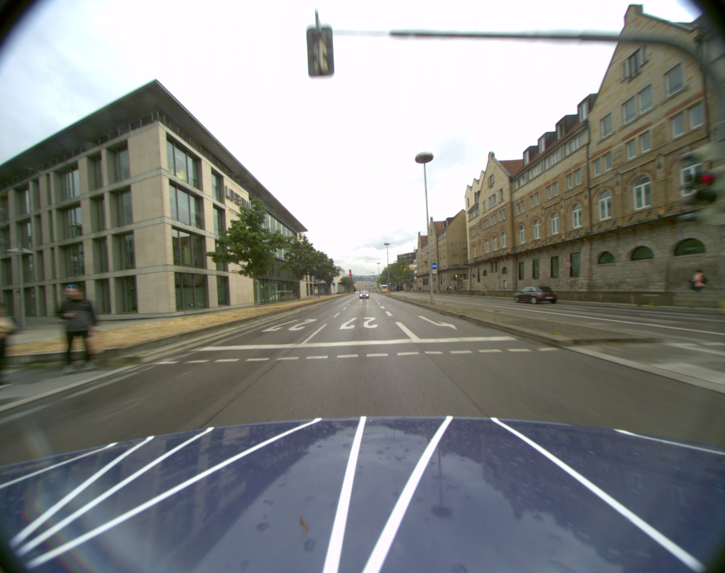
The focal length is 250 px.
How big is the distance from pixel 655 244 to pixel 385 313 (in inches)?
775

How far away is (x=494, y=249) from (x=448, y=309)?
29.5 meters

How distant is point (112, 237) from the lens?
21613 millimetres

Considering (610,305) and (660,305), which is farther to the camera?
(610,305)

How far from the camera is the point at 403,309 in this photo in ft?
66.4

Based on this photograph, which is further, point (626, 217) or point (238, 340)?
point (626, 217)

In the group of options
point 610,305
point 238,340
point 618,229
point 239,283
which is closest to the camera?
point 238,340

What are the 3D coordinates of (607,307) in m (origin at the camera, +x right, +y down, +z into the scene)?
(16.12, 1.17, 16.84)

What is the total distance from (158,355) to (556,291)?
23703 mm

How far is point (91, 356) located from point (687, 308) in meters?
23.5

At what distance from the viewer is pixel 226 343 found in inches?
351

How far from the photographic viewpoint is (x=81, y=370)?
560 centimetres

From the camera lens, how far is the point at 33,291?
94.6ft

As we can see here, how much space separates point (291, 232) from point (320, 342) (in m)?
48.9

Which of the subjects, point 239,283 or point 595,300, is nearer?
point 595,300

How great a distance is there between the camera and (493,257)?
3837cm

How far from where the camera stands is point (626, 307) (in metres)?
15.8

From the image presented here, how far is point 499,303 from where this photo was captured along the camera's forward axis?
23.1 metres

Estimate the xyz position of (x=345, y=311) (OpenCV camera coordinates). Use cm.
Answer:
(-143, 174, 1980)

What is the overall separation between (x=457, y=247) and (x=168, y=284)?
197 feet

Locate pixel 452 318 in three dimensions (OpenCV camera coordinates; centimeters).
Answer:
(464, 151, 1326)

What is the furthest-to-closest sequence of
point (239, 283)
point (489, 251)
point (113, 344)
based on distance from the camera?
point (489, 251)
point (239, 283)
point (113, 344)

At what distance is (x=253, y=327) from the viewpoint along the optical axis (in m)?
11.7
